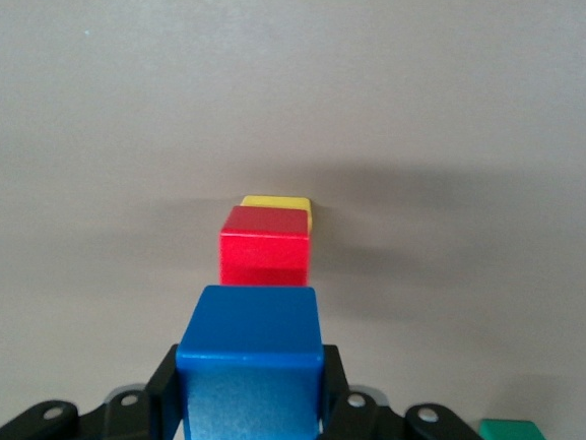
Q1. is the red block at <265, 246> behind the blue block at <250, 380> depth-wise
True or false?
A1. True.

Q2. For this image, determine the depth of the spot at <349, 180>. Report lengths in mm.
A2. Approximately 298 millimeters.

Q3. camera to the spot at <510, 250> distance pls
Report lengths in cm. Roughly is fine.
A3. The spot at <510, 250> sits about 32 centimeters away.

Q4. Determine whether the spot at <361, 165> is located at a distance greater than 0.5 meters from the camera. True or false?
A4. False.

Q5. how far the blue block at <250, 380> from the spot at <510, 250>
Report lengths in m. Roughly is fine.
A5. My estimate is 0.27 meters.

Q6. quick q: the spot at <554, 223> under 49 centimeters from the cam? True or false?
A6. True.

